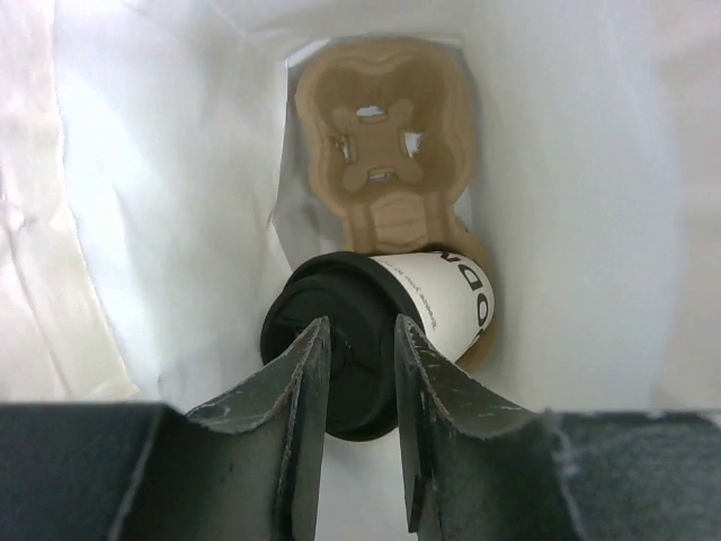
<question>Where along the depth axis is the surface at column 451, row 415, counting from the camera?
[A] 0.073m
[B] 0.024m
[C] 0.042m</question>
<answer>[A]</answer>
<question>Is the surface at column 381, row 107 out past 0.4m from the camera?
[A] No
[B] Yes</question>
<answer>[A]</answer>
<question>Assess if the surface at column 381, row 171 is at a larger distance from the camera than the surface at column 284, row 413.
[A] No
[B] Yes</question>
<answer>[B]</answer>
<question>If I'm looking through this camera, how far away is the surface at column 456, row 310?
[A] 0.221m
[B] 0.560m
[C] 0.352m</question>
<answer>[A]</answer>
